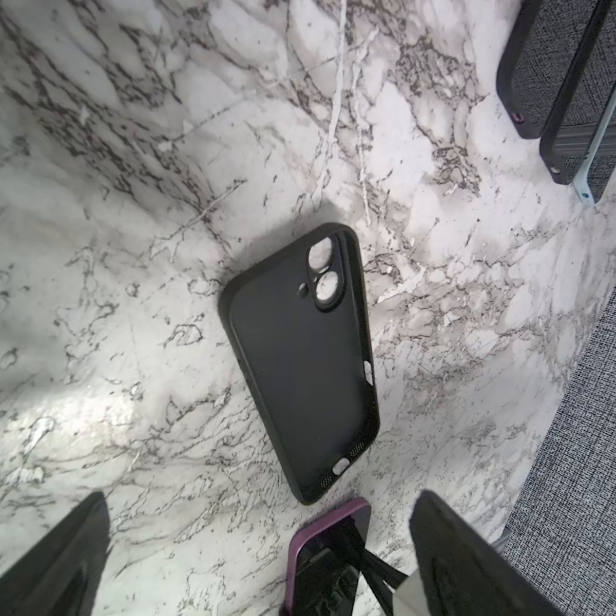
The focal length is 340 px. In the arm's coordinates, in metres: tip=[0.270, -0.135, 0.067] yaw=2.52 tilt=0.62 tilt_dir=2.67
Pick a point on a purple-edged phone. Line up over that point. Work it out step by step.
Purple-edged phone: at (321, 580)
Going straight down, the gripper lands at: (164, 398)
Error right in the picture ≈ 0.096 m
Error up in the picture ≈ -0.176 m
Picture right, in the arm's axes = (cos(yaw), sin(yaw)) = (cos(2.52), sin(2.52)) = (-0.813, 0.582)
Picture up, in the arm's axes = (-sin(yaw), cos(yaw)) = (-0.582, -0.813)
Move = error right × picture right + error up × picture up = 0.096 × (-0.813, 0.582) + (-0.176) × (-0.582, -0.813) = (0.024, 0.199) m
Goal = tip + move = (0.270, -0.135) + (0.024, 0.199) = (0.294, 0.064) m
Length of the move = √(0.024² + 0.199²) = 0.200 m
Lined up before the move (within 0.02 m)? 0.200 ≥ 0.02, so no
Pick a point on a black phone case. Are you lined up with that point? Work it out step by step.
Black phone case: at (300, 343)
Going straight down, the gripper lands at: (164, 398)
Error right in the picture ≈ 0.074 m
Error up in the picture ≈ 0.004 m
Picture right, in the arm's axes = (cos(yaw), sin(yaw)) = (cos(2.52), sin(2.52)) = (-0.813, 0.582)
Picture up, in the arm's axes = (-sin(yaw), cos(yaw)) = (-0.582, -0.813)
Move = error right × picture right + error up × picture up = 0.074 × (-0.813, 0.582) + 0.004 × (-0.582, -0.813) = (-0.062, 0.040) m
Goal = tip + move = (0.270, -0.135) + (-0.062, 0.040) = (0.208, -0.095) m
Length of the move = √((-0.062)² + 0.040²) = 0.074 m
Lined up (within 0.02 m)? 0.074 ≥ 0.02, so no
